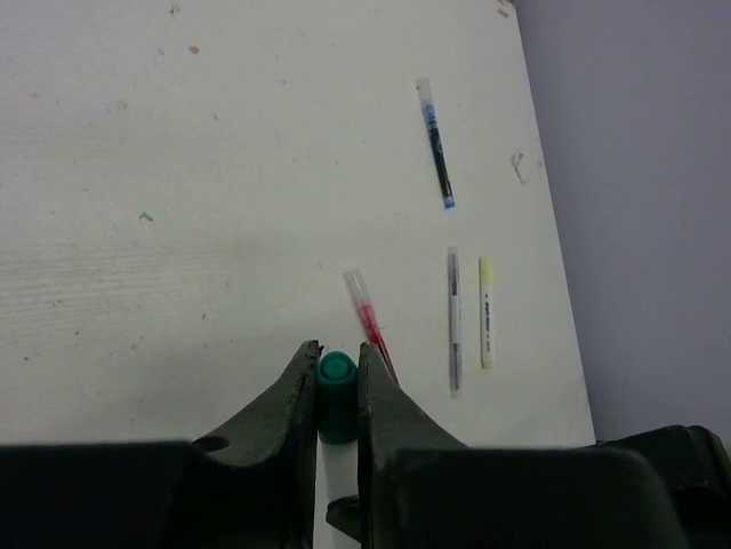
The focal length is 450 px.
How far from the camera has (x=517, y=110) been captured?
0.635 metres

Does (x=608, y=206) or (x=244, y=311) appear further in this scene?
(x=608, y=206)

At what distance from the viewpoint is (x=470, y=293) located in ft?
1.598

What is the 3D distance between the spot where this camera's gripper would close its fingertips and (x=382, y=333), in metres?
0.242

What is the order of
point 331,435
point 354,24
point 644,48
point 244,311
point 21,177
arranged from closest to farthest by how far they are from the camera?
1. point 331,435
2. point 21,177
3. point 244,311
4. point 354,24
5. point 644,48

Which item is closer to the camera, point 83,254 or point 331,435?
point 331,435

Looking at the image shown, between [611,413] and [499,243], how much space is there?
0.361 meters

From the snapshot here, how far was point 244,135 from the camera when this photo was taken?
0.321 metres

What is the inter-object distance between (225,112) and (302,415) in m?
0.281

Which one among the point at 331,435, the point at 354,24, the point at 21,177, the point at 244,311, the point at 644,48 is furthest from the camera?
the point at 644,48

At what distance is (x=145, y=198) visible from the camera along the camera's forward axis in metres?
0.268

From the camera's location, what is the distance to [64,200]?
0.239 meters

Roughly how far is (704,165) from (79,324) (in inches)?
27.84

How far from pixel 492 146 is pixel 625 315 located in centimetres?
32.9

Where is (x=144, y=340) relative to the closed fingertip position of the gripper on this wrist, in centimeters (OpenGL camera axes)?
(-12.4, -1.2, -10.8)

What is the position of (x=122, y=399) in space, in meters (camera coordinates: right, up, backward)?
(-0.138, -0.067, -0.244)

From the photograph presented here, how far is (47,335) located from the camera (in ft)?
0.739

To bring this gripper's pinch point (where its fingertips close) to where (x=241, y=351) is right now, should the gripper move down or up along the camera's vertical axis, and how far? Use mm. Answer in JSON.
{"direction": "down", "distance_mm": 25}

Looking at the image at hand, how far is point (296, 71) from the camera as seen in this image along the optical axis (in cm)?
36.4

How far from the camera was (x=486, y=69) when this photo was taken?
58.7 cm

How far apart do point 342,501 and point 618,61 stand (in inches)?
28.31

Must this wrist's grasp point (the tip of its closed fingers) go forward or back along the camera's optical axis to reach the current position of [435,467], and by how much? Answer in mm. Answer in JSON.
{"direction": "back", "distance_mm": 115}

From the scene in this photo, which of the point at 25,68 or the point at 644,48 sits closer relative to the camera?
the point at 25,68

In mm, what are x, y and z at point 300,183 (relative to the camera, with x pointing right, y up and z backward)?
(-56, 74, -350)

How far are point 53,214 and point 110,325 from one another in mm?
66

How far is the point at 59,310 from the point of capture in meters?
0.230

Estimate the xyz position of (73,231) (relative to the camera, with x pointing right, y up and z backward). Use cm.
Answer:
(-16.2, 2.5, -24.0)
